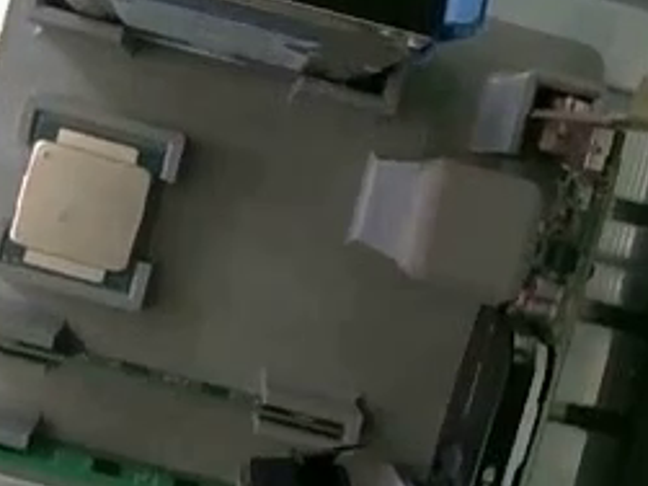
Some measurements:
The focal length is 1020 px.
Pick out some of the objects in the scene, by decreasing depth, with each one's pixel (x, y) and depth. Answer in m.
- gray plastic block: [507, 99]; 0.349 m
- gray plastic block: [450, 223]; 0.236 m

